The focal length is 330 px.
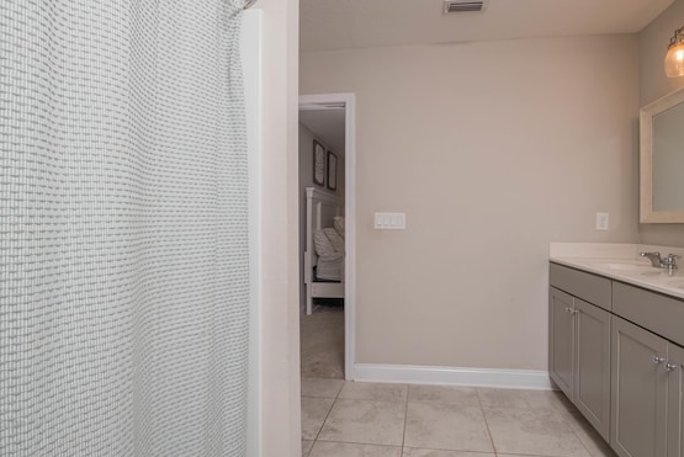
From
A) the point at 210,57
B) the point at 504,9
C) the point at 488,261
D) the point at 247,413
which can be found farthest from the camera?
the point at 488,261

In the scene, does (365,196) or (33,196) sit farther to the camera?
(365,196)

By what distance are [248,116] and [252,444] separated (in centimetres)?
107

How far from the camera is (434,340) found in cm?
227

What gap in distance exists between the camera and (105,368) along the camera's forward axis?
1.95 ft

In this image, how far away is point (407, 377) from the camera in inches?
90.0

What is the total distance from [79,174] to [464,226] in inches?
82.0

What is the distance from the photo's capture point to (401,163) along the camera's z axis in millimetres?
2289

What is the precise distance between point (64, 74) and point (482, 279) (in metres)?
2.25

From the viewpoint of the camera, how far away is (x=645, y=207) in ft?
6.18

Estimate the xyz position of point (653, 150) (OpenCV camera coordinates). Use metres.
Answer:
(1.86, -0.46, 1.84)

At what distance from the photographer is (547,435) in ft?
5.47

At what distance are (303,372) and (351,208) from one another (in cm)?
127

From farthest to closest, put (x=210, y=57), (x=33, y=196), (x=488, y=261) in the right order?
1. (x=488, y=261)
2. (x=210, y=57)
3. (x=33, y=196)

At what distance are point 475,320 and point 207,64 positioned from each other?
213cm

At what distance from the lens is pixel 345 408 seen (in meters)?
2.01

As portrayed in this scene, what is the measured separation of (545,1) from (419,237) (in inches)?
60.9

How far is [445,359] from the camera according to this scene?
89.0 inches

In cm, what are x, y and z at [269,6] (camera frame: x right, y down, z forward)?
(-24, -74, 110)

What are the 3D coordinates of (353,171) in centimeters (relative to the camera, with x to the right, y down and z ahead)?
(9, -40, 233)

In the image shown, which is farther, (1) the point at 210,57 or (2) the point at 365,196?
(2) the point at 365,196

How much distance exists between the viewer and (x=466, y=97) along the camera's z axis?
2.21 metres

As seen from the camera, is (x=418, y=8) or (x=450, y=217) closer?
(x=418, y=8)
